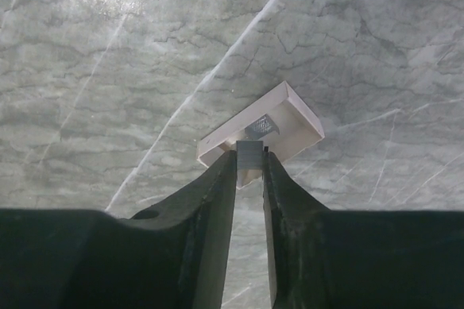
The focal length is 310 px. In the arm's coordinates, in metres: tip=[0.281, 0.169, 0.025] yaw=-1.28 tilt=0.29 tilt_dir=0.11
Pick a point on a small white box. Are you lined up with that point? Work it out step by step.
Small white box: at (300, 129)
Going straight down, the gripper lands at: (248, 158)
Error right in the picture ≈ 0.025 m
Error up in the picture ≈ 0.010 m
Picture right, in the arm's axes = (cos(yaw), sin(yaw)) = (cos(-1.28), sin(-1.28)) = (0.287, -0.958)
Picture up, in the arm's axes = (-sin(yaw), cos(yaw)) = (0.958, 0.287)
Move = error right · picture right + error up · picture up = 0.025 · (0.287, -0.958) + 0.010 · (0.958, 0.287) = (0.017, -0.021) m
Goal = tip + move = (0.281, 0.169) + (0.017, -0.021) = (0.298, 0.148) m
Distance to move = √(0.017² + (-0.021)²) = 0.027 m
Lined up (within 0.02 m)? 0.027 ≥ 0.02, so no
